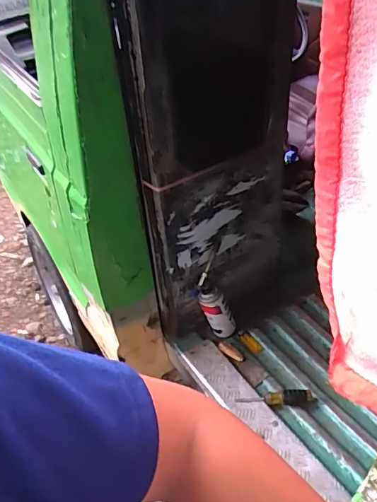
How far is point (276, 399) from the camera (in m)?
1.064
